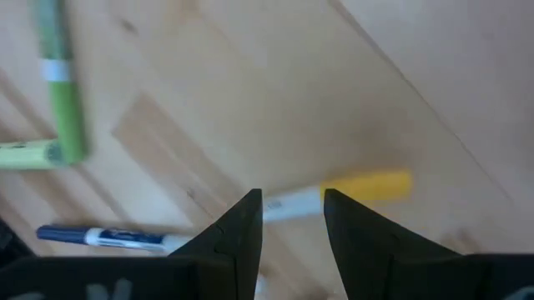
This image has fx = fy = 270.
* **forward TCP travel left to the yellow-capped marker at column 378, row 186:** 1.0cm
* **the yellow-capped marker at column 378, row 186 side relative to gripper (left/right):** right
